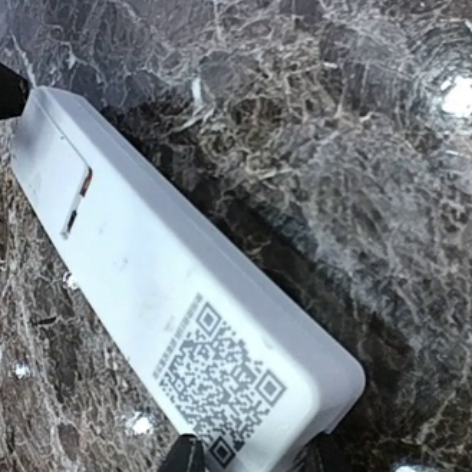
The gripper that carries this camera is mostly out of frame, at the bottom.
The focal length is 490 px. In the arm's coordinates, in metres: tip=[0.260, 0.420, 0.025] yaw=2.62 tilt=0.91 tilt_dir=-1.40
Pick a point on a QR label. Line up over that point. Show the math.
QR label: pixel (218, 385)
Going straight down, the gripper lands at: (256, 455)
Error right in the image ~ -0.004 m
Error up in the image ~ 0.016 m
Image right, in the arm's axes = (cos(yaw), sin(yaw)) = (cos(2.62), sin(2.62)) = (-0.867, 0.498)
Image up, in the arm's axes = (-sin(yaw), cos(yaw)) = (-0.498, -0.867)
Move = error right * image right + error up * image up = -0.004 * (-0.867, 0.498) + 0.016 * (-0.498, -0.867) = (-0.004, -0.016) m
Goal = tip + move = (0.260, 0.420) + (-0.004, -0.016) = (0.256, 0.404) m
Length of the move = sqrt((-0.004)**2 + (-0.016)**2) = 0.016 m
Lined up before moving (within 0.02 m)? 0.016 < 0.02, so yes
